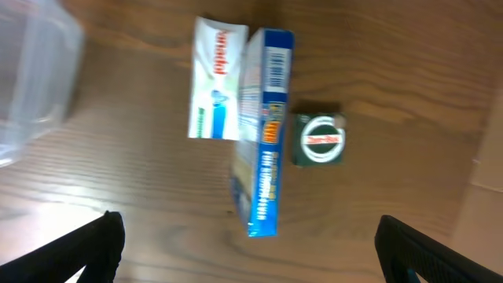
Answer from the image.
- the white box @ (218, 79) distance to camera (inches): 10.1
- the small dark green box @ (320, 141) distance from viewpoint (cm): 30.5
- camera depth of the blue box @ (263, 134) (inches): 8.0
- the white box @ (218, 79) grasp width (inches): 1.9
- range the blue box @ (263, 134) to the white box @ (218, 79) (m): 0.089
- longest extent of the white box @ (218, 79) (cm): 11.7
